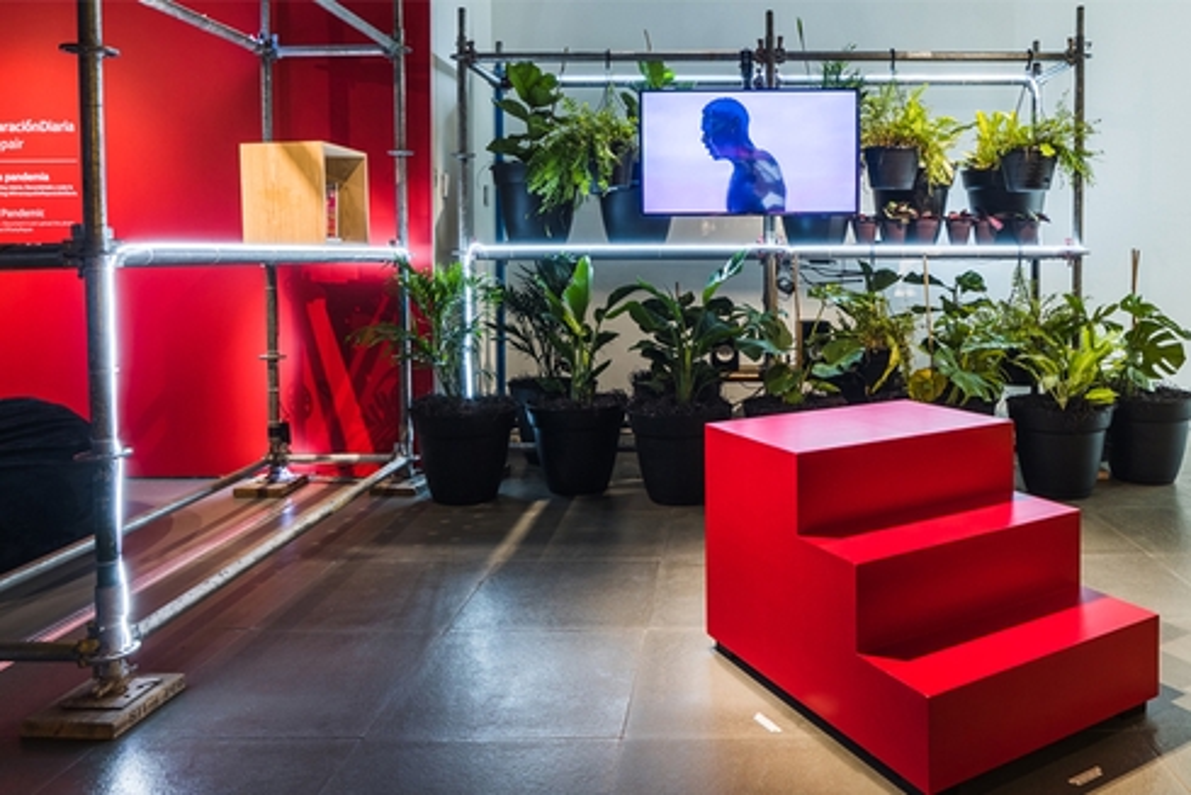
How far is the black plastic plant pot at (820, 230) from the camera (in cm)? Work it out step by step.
Edges: (783, 228), (849, 228)
True span ≈ 29.0 cm
Span in pixels = 849 − 783 = 66 px
Focal length ≈ 990 px
Distance from the camera = focal length × true span / span in pixels = 990 × 29.0 / 66 = 435.0 cm
